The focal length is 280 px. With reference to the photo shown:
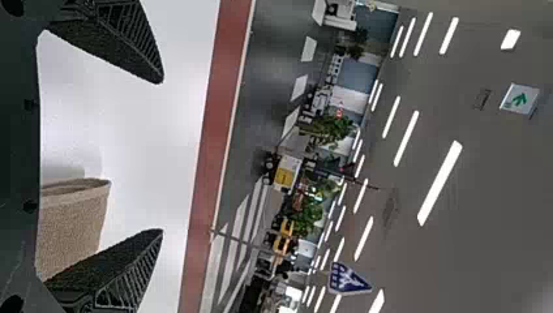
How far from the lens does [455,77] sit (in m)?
4.453

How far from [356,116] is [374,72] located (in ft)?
7.691

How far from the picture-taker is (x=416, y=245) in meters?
3.967

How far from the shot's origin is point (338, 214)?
37.049ft

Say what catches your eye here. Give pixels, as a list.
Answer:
- towel (73,224)

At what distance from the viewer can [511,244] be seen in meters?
2.234

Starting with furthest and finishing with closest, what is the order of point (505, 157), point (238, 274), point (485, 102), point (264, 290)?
point (264, 290), point (238, 274), point (485, 102), point (505, 157)

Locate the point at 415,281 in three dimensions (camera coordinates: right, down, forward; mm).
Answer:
(1817, 1648, 3669)

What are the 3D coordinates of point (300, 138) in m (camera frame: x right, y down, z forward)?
(0.773, -0.531, 9.139)

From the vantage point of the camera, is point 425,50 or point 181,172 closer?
point 181,172

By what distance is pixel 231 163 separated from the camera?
3.723 m

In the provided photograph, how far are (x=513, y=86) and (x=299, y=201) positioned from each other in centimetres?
963.7

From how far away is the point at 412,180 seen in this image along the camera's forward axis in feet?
16.178

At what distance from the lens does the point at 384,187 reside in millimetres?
6624

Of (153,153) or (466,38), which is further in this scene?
(466,38)

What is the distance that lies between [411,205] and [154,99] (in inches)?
194.78

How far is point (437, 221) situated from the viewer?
3.593 meters

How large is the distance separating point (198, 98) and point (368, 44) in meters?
14.875
